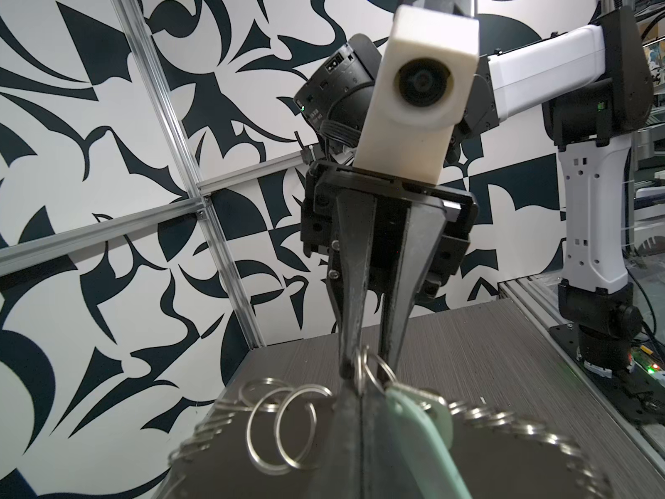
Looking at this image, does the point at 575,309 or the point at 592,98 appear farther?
the point at 575,309

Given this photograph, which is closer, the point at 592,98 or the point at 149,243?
the point at 592,98

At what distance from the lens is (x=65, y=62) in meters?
0.540

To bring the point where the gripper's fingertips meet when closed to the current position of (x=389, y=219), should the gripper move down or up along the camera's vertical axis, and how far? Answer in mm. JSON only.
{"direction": "up", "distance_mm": 63}

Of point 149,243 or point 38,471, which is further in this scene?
point 149,243

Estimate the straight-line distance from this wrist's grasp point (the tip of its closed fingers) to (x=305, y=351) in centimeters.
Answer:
67.5

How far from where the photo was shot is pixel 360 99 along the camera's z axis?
0.197 meters

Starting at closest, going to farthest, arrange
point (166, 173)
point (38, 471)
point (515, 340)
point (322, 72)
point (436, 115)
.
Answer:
point (436, 115)
point (322, 72)
point (38, 471)
point (515, 340)
point (166, 173)

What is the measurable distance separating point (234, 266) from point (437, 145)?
30.77 inches

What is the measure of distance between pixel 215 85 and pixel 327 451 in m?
0.819

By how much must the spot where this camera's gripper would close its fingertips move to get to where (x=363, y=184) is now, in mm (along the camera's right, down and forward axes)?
(10, -81, 57)

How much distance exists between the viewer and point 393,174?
16.4 centimetres

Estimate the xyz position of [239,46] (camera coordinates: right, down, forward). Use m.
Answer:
(-0.218, -0.453, 0.671)

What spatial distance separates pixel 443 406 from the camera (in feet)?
0.306

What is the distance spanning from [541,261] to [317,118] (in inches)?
29.85

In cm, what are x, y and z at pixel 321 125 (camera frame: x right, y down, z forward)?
(-0.7, -8.7, 20.6)

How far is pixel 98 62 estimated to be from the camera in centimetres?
60.1

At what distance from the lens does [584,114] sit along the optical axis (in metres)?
0.307

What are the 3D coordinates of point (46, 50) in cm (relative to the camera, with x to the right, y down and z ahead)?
(-48.6, -31.9, 51.4)

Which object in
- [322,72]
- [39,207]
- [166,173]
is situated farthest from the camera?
[166,173]

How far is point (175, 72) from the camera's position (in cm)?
71.5

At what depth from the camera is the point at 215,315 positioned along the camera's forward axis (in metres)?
0.781

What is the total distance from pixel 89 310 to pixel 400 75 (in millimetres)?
607

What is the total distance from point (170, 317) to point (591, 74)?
2.648 feet

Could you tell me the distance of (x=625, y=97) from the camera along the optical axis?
0.896 feet

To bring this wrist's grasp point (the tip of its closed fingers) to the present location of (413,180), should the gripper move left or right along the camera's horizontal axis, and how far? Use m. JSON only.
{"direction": "right", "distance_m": 0.041}

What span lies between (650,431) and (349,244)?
19.33 inches
